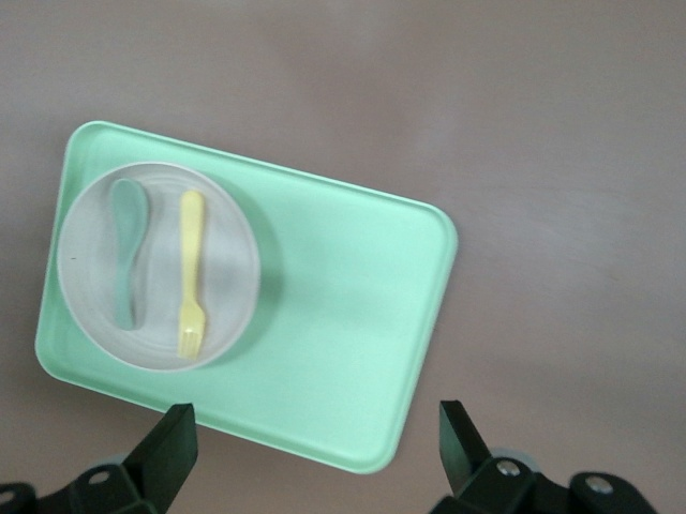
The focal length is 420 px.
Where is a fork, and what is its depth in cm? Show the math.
Location: (191, 315)
Opposite edges: (190, 359), (194, 191)
Apparent size = √((194 − 190)² + (359 − 191)²) = 168 px
Physical size ≈ 16.3 cm
Distance from the camera = focal length × physical size ÷ apparent size = 420 × 16.3 ÷ 168 = 40.8 cm
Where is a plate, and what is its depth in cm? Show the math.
Location: (87, 246)
Opposite edges: (158, 163), (158, 369)
Apparent size = 369 − 163 = 206 px
Physical size ≈ 20.0 cm
Distance from the camera = focal length × physical size ÷ apparent size = 420 × 20.0 ÷ 206 = 40.8 cm
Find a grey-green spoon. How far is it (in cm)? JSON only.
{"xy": [127, 197], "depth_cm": 37.9}
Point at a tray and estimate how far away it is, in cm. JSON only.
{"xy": [315, 382], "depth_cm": 40.1}
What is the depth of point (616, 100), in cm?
34.6
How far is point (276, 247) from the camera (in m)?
0.391
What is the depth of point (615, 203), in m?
0.355
